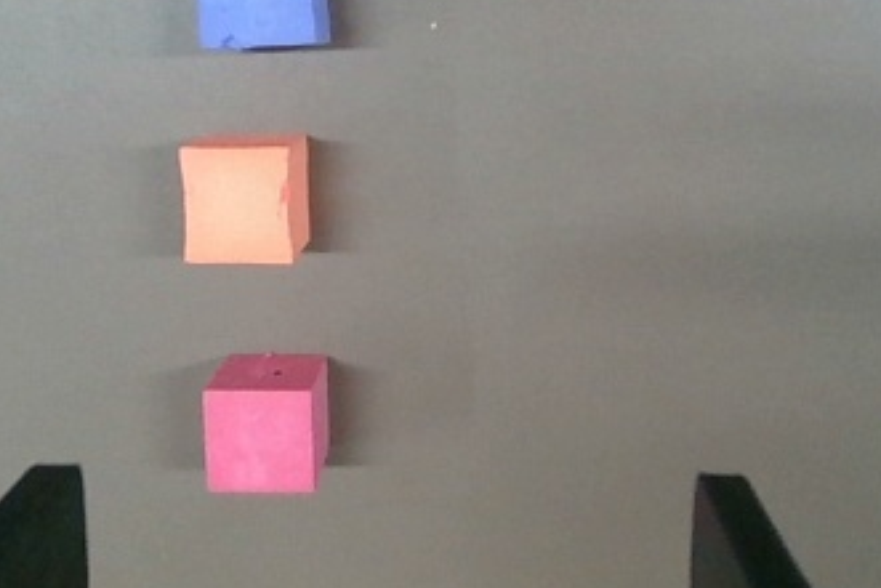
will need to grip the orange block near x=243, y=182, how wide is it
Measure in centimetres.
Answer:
approximately 6.6 centimeters
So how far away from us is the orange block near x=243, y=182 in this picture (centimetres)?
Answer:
approximately 54.8 centimeters
